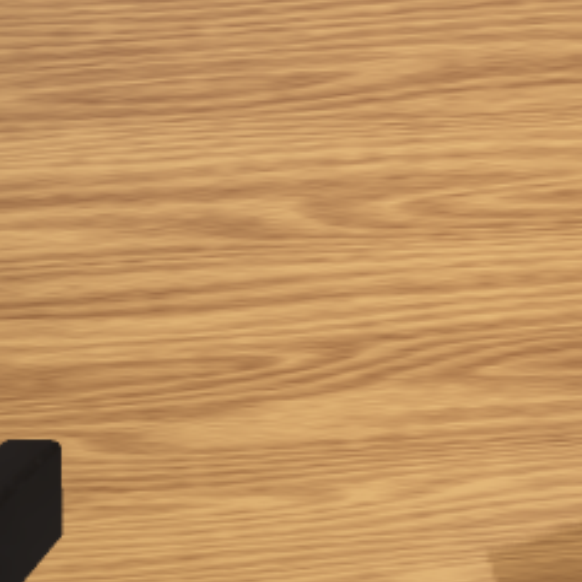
### Where along the depth axis is pixel (320, 300), counting from the camera? Round it. Don't use digits.
Forty-one centimetres.

### How far is it from pixel (121, 217) over to pixel (185, 568)? Round it. Don't use digits.
Sixteen centimetres.

### Calculate the distance from pixel (310, 470) to pixel (35, 335). Round it. Don't use digits.
Thirteen centimetres.

### what is distance of pixel (35, 335) to the camera
Round it. Don't use digits.
Forty-four centimetres.

### distance camera pixel (185, 568)
Round it. Don't use digits.
Forty-five centimetres.

### is the camera less than 100 centimetres away from pixel (529, 467)
Yes.

### Say the depth of pixel (121, 217). Round it. Don't use digits.
Forty-two centimetres.

### How much distance separates the camera from pixel (13, 293)? Round it. Don't use digits.
Forty-three centimetres.

